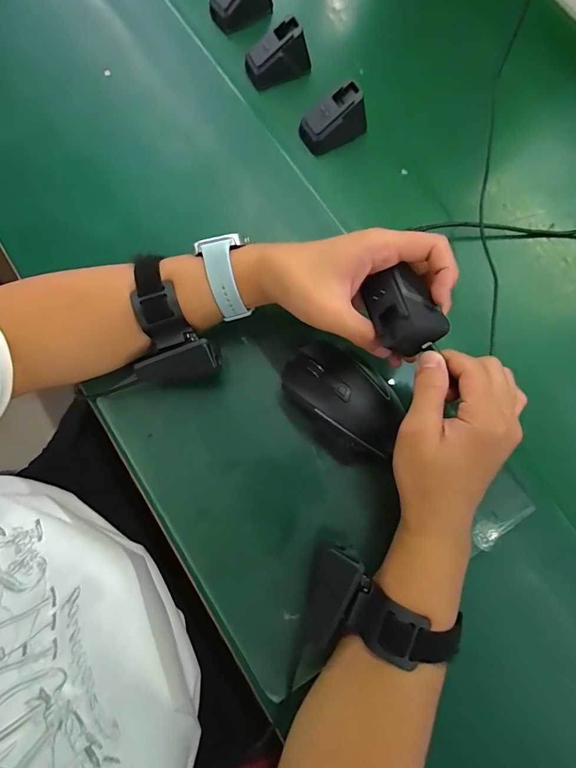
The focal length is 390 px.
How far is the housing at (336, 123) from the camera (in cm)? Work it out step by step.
Edge pixels: (301, 139), (363, 97)
Physical span ≈ 7.9 cm
Span in pixels = √((363 − 301)² + (139 − 97)²) = 75 px
Depth = focal length × physical span ÷ span in pixels = 390 × 7.9 ÷ 75 = 41.1 cm
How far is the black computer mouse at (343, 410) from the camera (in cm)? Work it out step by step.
Edge pixels: (300, 350), (390, 460)
Physical span ≈ 12.5 cm
Span in pixels = √((390 − 300)² + (460 − 350)²) = 142 px
Depth = focal length × physical span ÷ span in pixels = 390 × 12.5 ÷ 142 = 34.3 cm
